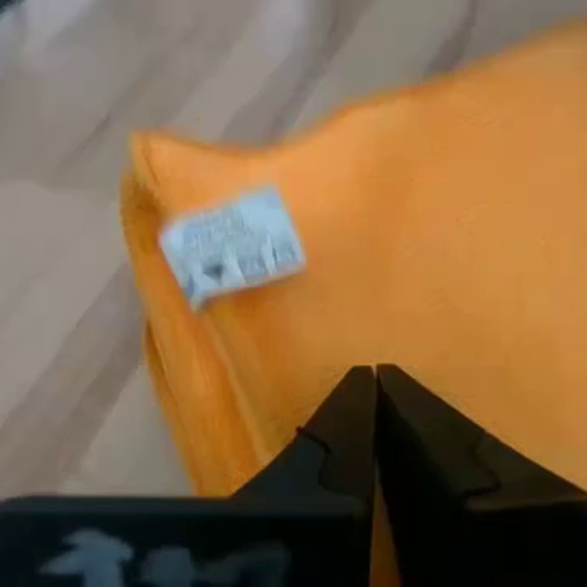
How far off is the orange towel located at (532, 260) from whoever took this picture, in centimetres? The depth is 13.5cm.
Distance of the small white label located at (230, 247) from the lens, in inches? Roughly 4.8in from the viewpoint.
